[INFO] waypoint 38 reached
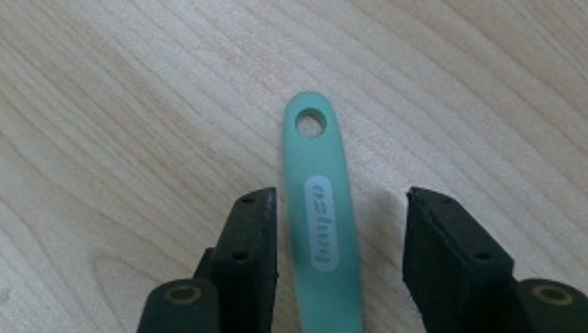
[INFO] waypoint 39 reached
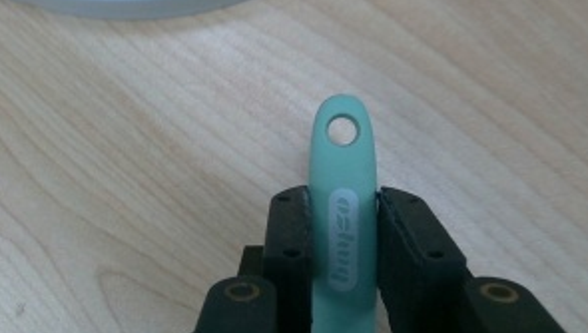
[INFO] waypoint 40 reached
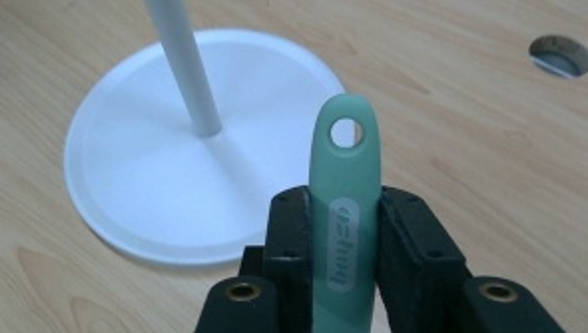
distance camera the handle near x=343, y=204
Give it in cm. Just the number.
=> 9.8
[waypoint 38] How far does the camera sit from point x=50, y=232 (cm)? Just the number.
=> 11.8
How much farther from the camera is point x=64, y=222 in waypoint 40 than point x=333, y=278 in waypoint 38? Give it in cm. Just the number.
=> 18.1
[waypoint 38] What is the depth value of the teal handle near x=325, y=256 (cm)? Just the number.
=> 11.2
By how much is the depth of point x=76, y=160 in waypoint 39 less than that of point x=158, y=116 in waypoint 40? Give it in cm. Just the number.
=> 19.1
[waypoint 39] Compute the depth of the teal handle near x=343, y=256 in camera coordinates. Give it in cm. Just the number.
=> 9.6
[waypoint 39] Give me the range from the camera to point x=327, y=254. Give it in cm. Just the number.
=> 9.7
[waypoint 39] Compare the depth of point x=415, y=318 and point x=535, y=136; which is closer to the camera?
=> point x=415, y=318
